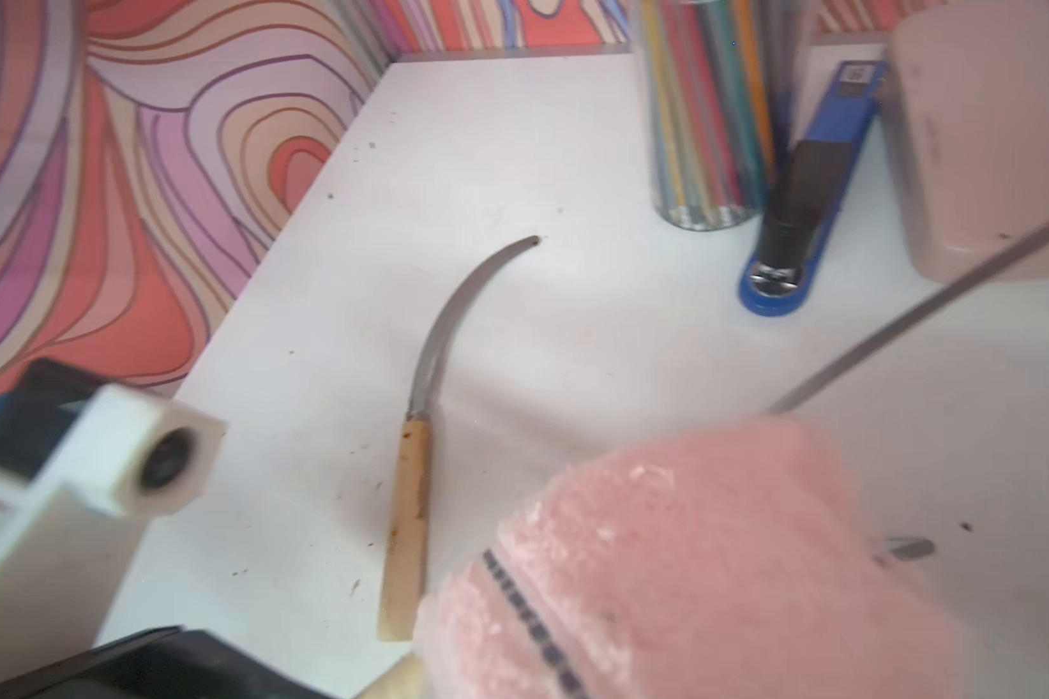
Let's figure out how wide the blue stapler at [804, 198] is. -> about 33 millimetres
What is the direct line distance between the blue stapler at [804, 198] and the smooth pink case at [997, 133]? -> about 102 millimetres
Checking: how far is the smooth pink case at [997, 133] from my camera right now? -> about 217 millimetres
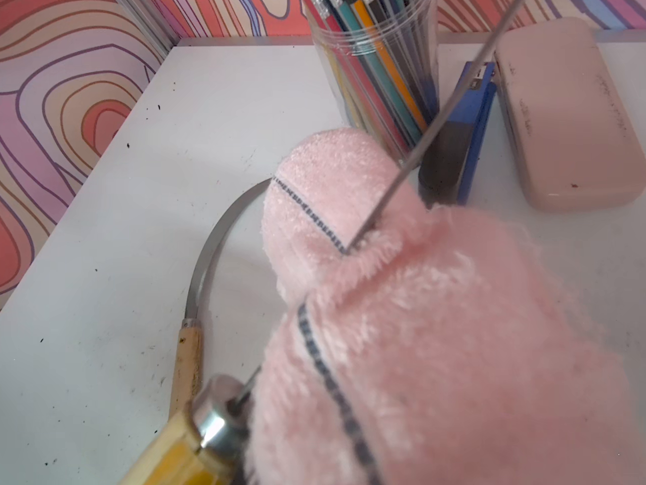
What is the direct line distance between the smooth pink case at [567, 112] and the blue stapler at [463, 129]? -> about 78 millimetres
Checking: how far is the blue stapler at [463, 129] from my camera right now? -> about 263 millimetres
